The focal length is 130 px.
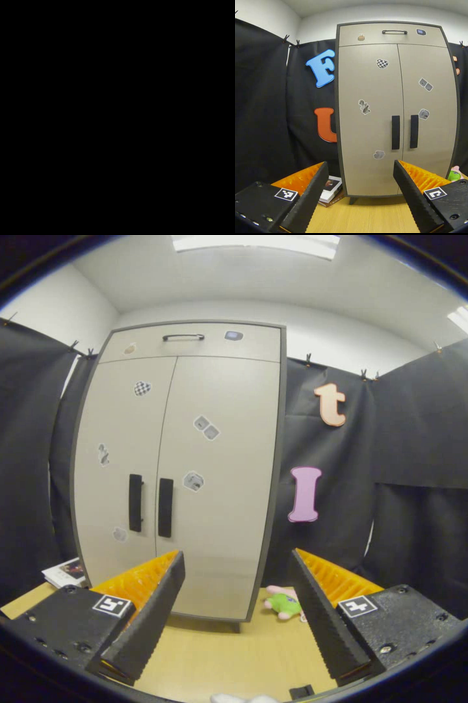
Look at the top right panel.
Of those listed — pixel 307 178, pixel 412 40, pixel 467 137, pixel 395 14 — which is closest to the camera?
pixel 307 178

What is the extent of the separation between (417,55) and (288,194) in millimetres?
602

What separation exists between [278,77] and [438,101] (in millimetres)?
1074

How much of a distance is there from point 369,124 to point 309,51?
0.979 m

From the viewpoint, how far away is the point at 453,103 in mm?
410

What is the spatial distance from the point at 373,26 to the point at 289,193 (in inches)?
26.23

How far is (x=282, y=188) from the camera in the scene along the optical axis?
8.1 centimetres

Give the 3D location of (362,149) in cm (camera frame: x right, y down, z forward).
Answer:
(4.0, 15.4, 50.4)

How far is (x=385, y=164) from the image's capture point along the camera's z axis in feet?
1.640

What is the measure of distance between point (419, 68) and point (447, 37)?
4.082 ft

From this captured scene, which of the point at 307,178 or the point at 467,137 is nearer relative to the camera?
the point at 307,178

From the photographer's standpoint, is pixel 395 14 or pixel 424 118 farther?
pixel 395 14

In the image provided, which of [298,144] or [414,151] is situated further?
[298,144]

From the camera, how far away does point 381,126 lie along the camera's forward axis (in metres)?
0.482

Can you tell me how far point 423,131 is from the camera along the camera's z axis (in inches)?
18.32

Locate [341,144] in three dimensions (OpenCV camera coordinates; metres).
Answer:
(-0.040, 0.126, 0.511)

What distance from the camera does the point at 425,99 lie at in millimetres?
451

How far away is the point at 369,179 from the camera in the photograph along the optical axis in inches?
20.55

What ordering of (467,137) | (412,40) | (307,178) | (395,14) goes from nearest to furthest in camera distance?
1. (307,178)
2. (412,40)
3. (467,137)
4. (395,14)

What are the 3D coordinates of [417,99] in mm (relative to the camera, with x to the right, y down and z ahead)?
(258, -73, 455)

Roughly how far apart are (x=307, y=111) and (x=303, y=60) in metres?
0.518

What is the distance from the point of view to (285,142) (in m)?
0.952

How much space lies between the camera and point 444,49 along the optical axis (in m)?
0.394
